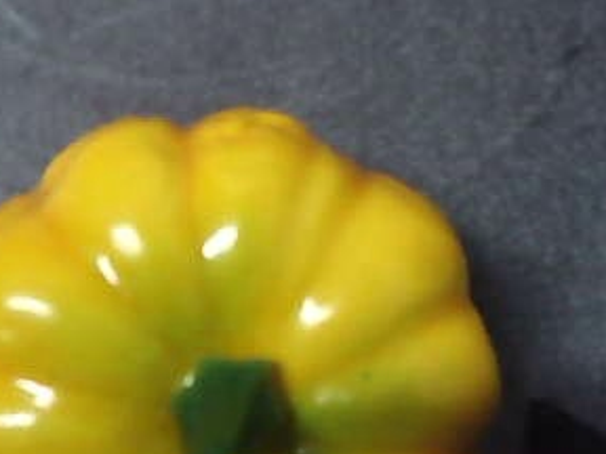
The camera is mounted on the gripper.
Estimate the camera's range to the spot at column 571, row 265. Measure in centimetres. 17.0cm
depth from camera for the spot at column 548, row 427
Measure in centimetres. 11.7cm
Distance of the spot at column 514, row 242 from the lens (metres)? 0.170m
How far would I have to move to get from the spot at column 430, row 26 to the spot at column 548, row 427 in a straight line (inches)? 3.2in
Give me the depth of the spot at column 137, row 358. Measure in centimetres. 10.7cm
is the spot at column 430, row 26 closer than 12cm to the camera Nope
